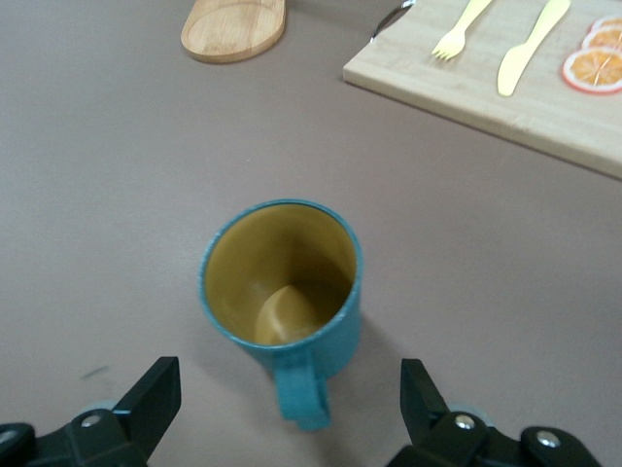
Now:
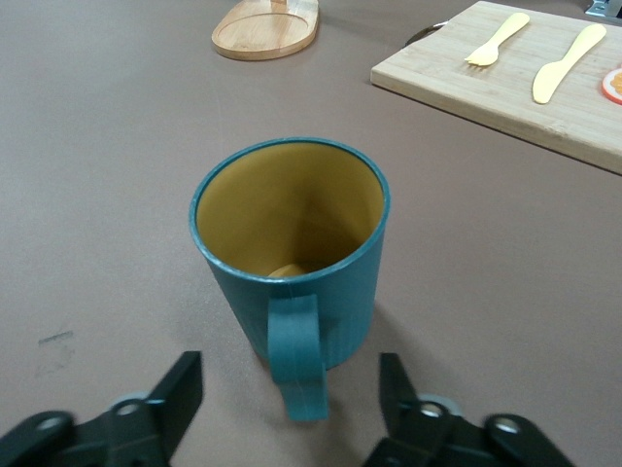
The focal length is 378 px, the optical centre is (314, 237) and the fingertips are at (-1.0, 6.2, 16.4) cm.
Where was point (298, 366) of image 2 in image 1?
[301, 409]
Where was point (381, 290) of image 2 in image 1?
[367, 302]
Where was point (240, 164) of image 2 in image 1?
[232, 232]
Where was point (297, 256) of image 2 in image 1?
[292, 277]
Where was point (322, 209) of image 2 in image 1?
[306, 246]
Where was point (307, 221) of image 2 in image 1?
[296, 253]
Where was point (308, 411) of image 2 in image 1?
[313, 425]
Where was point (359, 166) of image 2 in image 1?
[332, 221]
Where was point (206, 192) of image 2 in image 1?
[209, 265]
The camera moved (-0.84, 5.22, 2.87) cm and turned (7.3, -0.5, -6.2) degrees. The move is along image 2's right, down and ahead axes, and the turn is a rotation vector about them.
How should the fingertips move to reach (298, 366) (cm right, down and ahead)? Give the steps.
In image 1: (301, 409)
Lens distortion: small
Corrected for the turn = (301, 409) rotated by (-7.3, 0.5, 6.2) degrees = (281, 468)
Disparity in y = 468 − 366 = 102 px
Pixels from centre = 468 − 237 = 231 px
Depth = (focal length × move down − pixels from centre × move ahead) / disparity = (378 × 5.22 − 231 × 2.87) / 102 = (1973.16 − 662.97) / 102 = 1310.19 / 102 = 12.8 cm
Right of the camera = (x − centre x) × depth / focal length = (298 − 314) × 12.8 / 378 = -0.5 cm
Down from the camera = (y − centre y) × depth / focal length = (366 − 237) × 12.8 / 378 = 4.4 cm
From the fingertips = (right, down, depth) − fingertips = (-0.5, 4.4, 12.8) − (-1.0, 6.2, 16.4) = (0.5, -1.8, -3.6) cm
If I closed now, would that point be between the fingertips? no
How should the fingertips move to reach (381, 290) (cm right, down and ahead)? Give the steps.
In image 1: (367, 302)
Lens distortion: small
Corrected for the turn = (367, 302) rotated by (-7.3, 0.5, 6.2) degrees = (362, 359)
Disparity in y = 359 − 290 = 69 px
Pixels from centre = 359 − 237 = 122 px
Depth = (focal length × move down − pixels from centre × move ahead) / disparity = (378 × 5.22 − 122 × 2.87) / 69 = (1973.16 − 350.14) / 69 = 1623.02 / 69 = 23.5 cm
Right of the camera = (x − centre x) × depth / focal length = (381 − 314) × 23.5 / 378 = 4.2 cm
Down from the camera = (y − centre y) × depth / focal length = (290 − 237) × 23.5 / 378 = 3.3 cm
From the fingertips = (right, down, depth) − fingertips = (4.2, 3.3, 23.5) − (-1.0, 6.2, 16.4) = (5.2, -2.9, 7.1) cm
If I closed now, would that point be between the fingertips? no
